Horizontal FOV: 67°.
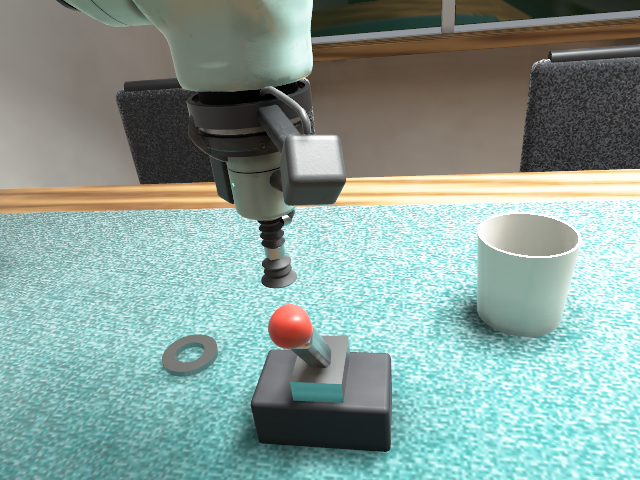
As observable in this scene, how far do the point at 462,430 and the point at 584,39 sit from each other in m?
1.913

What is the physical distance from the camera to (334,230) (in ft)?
2.165

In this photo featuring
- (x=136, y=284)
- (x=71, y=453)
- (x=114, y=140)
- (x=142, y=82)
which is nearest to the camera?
(x=71, y=453)

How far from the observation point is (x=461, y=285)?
1.702ft

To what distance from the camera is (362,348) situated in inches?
17.53

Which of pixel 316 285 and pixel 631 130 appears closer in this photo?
pixel 316 285

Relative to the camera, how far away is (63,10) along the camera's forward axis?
1278 millimetres

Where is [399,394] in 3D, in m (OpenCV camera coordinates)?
(0.065, 0.126, 0.393)

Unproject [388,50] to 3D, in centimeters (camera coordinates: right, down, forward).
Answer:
(27.4, -75.8, 191.8)

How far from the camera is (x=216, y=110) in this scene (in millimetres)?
243

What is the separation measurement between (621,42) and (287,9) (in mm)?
2319

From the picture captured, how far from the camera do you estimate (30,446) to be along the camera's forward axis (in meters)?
0.380

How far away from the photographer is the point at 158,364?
17.78 inches

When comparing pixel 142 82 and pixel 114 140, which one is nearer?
pixel 142 82

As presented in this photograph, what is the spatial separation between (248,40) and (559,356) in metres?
0.361

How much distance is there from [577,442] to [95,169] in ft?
4.598

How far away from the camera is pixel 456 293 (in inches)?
19.95

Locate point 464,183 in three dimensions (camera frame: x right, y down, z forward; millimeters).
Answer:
(235, -92, 781)

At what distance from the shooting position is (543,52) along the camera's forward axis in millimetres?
2080

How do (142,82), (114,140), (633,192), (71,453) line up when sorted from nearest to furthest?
1. (71,453)
2. (633,192)
3. (142,82)
4. (114,140)

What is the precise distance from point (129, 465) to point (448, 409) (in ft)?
0.804

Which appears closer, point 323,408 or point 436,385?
point 323,408

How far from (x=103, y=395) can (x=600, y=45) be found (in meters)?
2.331
